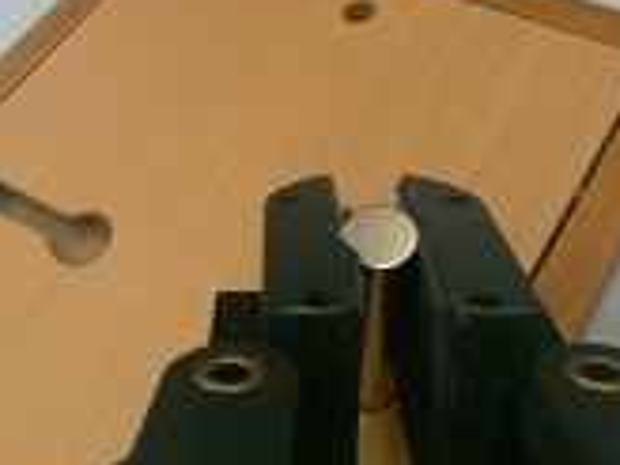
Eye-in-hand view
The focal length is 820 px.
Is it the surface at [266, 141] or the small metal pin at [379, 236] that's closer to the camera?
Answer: That would be the small metal pin at [379, 236].
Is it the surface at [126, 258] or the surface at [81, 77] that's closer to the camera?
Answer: That would be the surface at [126, 258].
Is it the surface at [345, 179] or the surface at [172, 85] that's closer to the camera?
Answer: That would be the surface at [345, 179].
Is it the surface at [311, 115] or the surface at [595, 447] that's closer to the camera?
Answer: That would be the surface at [595, 447].
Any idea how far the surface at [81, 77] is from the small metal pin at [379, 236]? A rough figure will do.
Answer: roughly 9 centimeters
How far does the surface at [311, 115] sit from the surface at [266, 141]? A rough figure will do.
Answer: Best guess: 1 centimeter.
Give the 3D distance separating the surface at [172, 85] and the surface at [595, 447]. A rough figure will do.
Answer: Around 11 centimeters, point to point.
